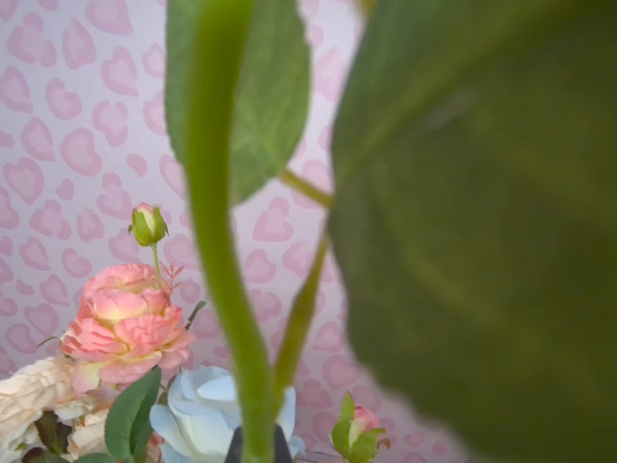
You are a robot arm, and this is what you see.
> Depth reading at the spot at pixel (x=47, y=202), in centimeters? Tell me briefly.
The depth is 52.2 centimetres.
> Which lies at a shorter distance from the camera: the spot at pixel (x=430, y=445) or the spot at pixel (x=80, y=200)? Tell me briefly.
The spot at pixel (x=80, y=200) is the nearer one.
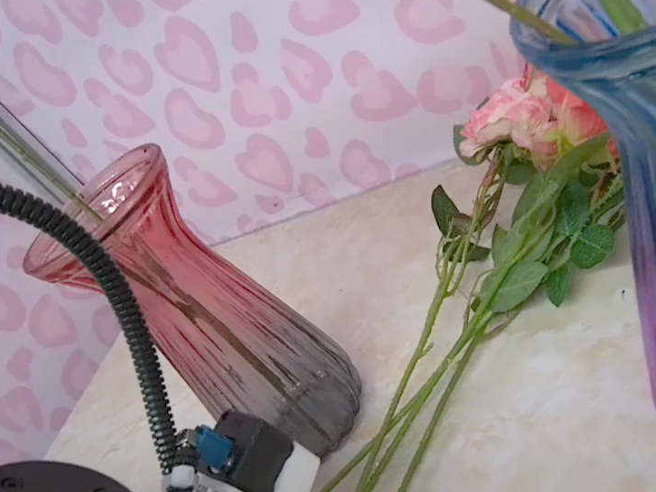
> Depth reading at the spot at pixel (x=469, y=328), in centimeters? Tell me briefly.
The depth is 41.0 centimetres.
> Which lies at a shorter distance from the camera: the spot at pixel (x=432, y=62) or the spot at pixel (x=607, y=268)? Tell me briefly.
The spot at pixel (x=607, y=268) is the nearer one.
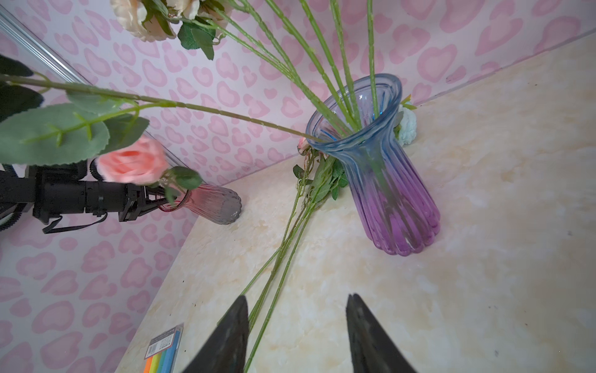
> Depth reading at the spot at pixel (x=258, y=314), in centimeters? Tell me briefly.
The depth is 39.3 centimetres.
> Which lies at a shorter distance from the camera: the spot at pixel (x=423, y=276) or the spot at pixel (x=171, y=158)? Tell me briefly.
The spot at pixel (x=423, y=276) is the nearer one.
